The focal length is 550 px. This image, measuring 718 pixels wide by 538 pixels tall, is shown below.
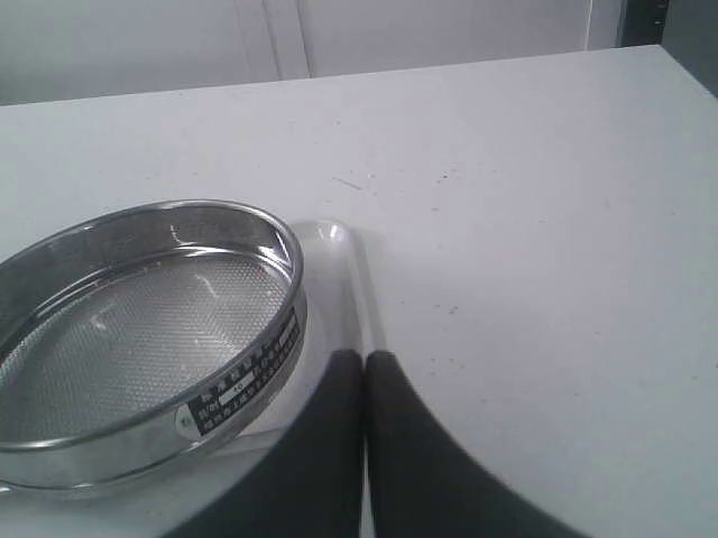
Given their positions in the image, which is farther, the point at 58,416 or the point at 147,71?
the point at 147,71

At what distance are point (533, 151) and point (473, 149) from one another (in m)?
0.052

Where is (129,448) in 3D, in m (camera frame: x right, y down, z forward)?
(-0.101, 0.090, 0.247)

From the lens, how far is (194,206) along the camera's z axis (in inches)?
15.23

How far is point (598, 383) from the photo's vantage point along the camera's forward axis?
0.297m

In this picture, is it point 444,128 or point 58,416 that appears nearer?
point 58,416

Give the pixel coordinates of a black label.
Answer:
(242,387)

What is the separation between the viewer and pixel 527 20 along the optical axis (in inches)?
35.32

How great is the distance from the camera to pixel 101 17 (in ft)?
3.092

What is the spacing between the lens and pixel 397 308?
1.180 ft

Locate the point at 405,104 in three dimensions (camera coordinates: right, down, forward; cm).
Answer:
(5.3, -15.5, 60.9)

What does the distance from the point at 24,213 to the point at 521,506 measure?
22.00 inches

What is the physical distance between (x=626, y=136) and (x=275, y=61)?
0.636 metres

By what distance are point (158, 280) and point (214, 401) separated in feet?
0.529

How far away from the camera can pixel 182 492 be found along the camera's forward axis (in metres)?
0.276

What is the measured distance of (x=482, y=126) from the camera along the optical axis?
0.547m

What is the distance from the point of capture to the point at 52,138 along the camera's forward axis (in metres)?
0.650

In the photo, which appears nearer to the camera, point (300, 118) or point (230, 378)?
point (230, 378)
